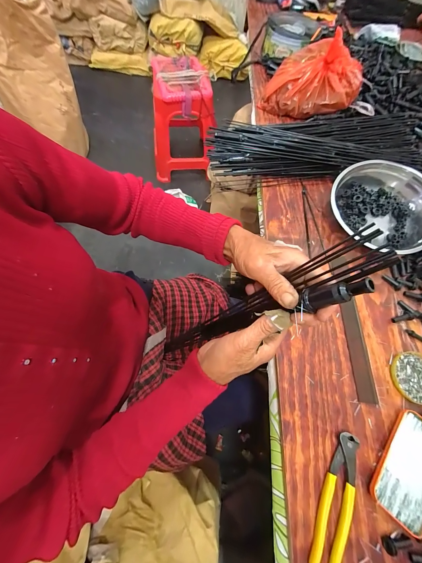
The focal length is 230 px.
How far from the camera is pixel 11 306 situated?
185 millimetres

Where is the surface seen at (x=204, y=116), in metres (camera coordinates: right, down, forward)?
(-0.029, -0.853, 1.154)

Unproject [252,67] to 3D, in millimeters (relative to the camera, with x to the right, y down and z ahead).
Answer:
(145, -736, 757)

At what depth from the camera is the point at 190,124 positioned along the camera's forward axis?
5.062 ft

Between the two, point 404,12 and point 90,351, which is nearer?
point 90,351

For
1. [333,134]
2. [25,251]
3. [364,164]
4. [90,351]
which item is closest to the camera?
[25,251]

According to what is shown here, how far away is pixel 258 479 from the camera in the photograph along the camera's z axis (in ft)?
3.174

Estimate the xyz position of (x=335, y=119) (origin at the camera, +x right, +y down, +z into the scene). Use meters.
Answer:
(0.347, -0.450, 0.611)

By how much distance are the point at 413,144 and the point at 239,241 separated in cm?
68.3

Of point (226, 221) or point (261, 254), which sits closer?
point (261, 254)

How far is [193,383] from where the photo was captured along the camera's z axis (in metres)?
0.273

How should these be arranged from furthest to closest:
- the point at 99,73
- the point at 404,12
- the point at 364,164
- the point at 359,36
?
the point at 99,73
the point at 404,12
the point at 359,36
the point at 364,164

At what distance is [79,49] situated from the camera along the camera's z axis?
1.788m

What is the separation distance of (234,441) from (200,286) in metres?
0.777

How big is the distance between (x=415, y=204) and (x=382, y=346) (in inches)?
13.47

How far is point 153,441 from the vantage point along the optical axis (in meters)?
0.276

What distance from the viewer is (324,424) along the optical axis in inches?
14.88

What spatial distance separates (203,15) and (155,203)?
7.372 feet

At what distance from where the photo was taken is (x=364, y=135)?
23.29 inches

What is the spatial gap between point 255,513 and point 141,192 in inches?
46.86

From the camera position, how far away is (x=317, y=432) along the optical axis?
37.4 centimetres

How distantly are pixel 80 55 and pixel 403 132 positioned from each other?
8.019 ft

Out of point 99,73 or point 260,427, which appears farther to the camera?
point 99,73
